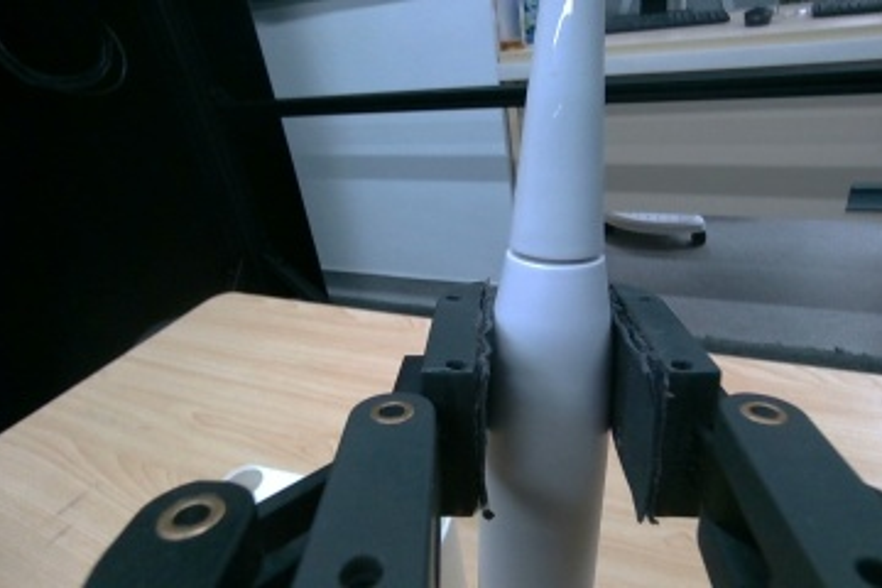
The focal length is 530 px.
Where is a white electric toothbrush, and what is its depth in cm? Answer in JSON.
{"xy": [547, 410], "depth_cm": 9.0}
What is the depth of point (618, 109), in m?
1.268
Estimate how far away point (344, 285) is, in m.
1.734
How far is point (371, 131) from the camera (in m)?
1.475
